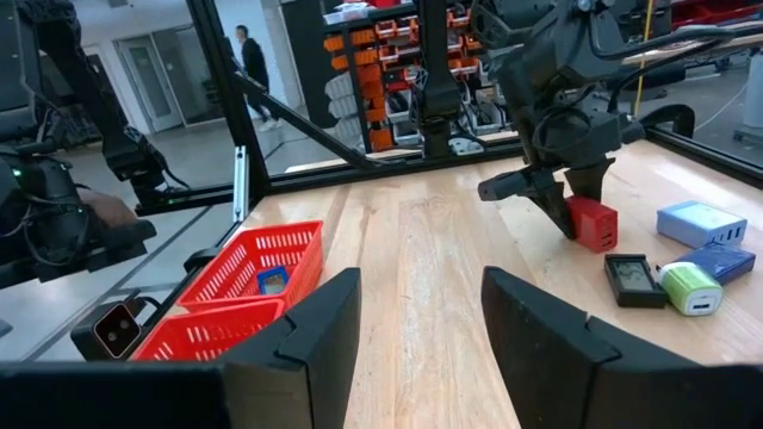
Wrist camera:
Measured from the fingertips, the red charger block seen at x=594, y=218 is 35 cm away.
